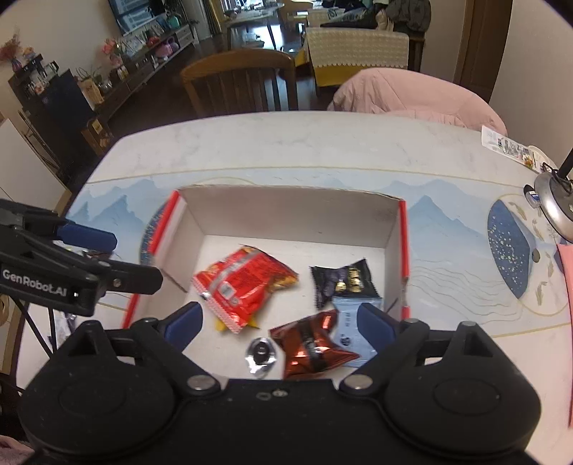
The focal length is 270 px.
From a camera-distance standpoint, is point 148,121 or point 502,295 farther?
point 148,121

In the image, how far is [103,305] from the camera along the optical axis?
1.224 feet

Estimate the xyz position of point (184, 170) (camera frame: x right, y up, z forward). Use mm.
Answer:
(-199, 150, 506)

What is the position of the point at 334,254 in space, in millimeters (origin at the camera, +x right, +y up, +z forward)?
(72, -16, 364)

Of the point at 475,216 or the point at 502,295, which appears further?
the point at 475,216

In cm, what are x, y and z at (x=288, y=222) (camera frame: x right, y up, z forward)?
(0.8, 2.7, 34.9)

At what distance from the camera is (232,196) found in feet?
1.062

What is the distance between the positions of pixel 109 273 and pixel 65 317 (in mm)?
370

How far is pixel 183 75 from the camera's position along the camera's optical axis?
0.825 meters

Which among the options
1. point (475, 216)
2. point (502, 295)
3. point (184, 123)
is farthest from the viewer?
point (184, 123)

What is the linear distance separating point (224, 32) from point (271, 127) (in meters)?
4.649

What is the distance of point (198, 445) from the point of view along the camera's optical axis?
0.122ft

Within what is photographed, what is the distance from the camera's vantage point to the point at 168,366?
6.1 centimetres

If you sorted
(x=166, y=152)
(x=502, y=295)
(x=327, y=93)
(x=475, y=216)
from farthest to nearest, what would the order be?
(x=327, y=93) → (x=166, y=152) → (x=475, y=216) → (x=502, y=295)

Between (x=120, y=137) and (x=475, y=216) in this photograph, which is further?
(x=120, y=137)

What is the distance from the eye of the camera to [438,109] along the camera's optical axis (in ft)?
1.785

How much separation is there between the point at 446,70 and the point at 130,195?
7.268 ft

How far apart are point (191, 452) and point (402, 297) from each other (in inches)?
9.03

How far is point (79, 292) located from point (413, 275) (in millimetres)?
362

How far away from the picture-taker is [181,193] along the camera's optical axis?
1.076 ft

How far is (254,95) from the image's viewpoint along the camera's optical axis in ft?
3.114

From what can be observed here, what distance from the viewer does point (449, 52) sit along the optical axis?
4.234 ft

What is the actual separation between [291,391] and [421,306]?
1.041 ft
